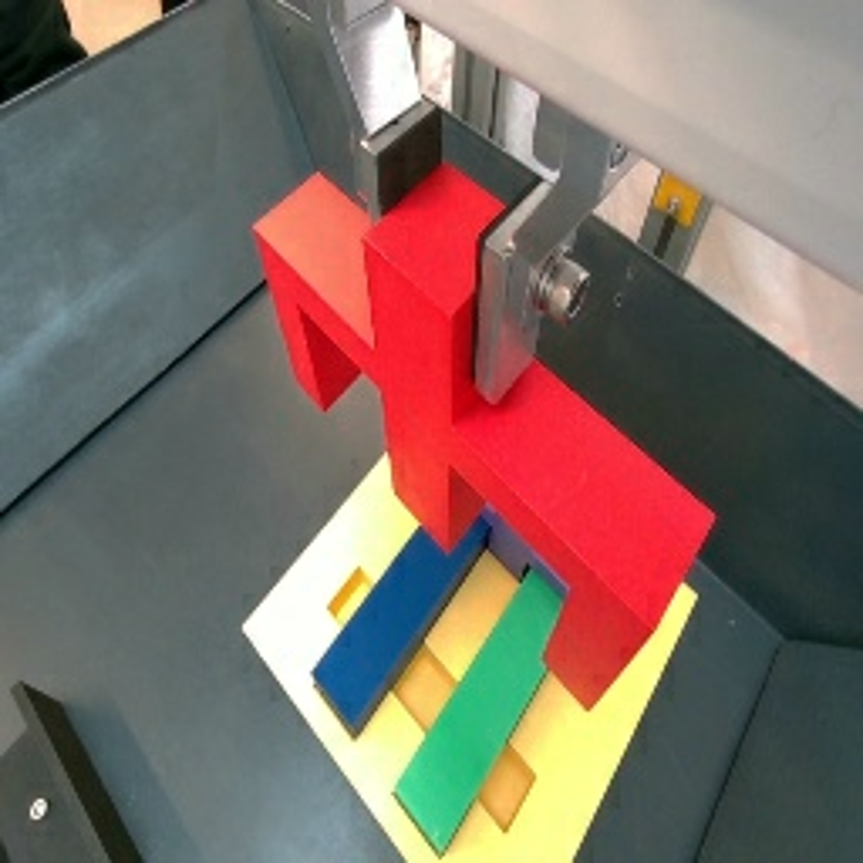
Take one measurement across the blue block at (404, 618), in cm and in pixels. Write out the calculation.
True size ≈ 4.3 cm
Opposite edges: (368, 594), (426, 633)
Apparent size = √((426 - 368)² + (633 - 594)²) = 70 px
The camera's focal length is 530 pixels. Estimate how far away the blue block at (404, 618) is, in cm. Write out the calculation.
Depth = focal length × true size / apparent size = 530 × 4.3 / 70 = 32.6 cm
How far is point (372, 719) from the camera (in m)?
0.339
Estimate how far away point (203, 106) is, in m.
0.531
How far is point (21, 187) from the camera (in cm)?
45.5
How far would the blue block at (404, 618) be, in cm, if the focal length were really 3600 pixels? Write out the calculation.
Depth = focal length × true size / apparent size = 3600 × 4.3 / 70 = 221.1 cm
